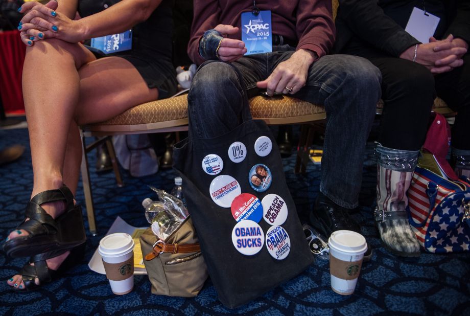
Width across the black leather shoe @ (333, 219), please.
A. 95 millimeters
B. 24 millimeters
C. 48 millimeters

A

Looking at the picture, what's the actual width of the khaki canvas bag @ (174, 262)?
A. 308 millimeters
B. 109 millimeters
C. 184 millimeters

C

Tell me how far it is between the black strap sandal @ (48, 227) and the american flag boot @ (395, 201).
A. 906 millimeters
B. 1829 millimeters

A

